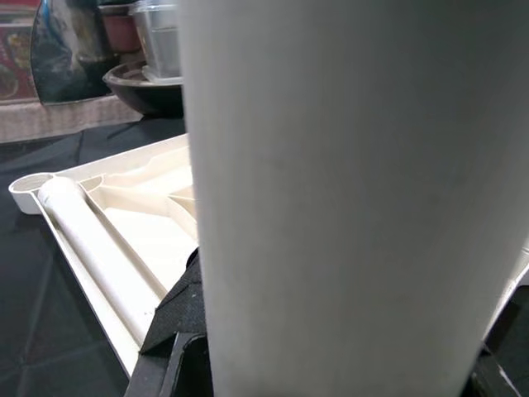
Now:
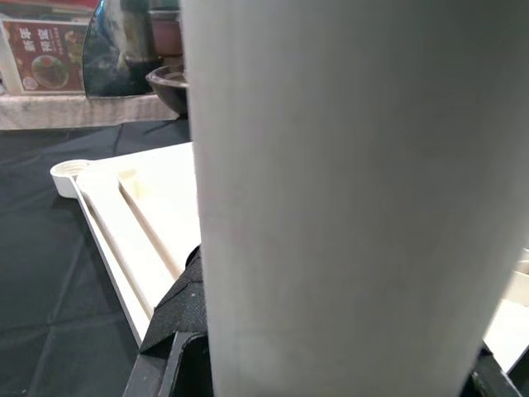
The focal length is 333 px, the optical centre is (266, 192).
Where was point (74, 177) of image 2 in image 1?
[36, 192]
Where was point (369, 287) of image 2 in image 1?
out of view
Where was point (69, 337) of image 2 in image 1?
[45, 374]
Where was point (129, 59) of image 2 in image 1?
[83, 59]
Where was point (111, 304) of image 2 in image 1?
[90, 330]
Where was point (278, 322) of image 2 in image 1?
out of view
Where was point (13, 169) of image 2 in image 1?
out of view
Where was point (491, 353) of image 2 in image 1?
on the gripper
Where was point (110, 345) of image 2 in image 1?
[93, 375]
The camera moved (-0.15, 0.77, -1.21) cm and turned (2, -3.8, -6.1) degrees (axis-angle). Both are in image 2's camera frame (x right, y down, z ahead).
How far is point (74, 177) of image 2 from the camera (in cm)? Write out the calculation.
In image 1: (36, 192)
Lens distortion: small
Without the rotation = (36, 192) rotated by (-2, 3.8, 6.1) degrees = (68, 181)
Disparity in x = 68 - 74 = -6 px, too small to triangulate
Depth by eye ≈ 37.3 cm
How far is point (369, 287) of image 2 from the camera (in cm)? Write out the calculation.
In image 1: out of view, so can't triangulate
Depth by eye ≈ 5.0 cm
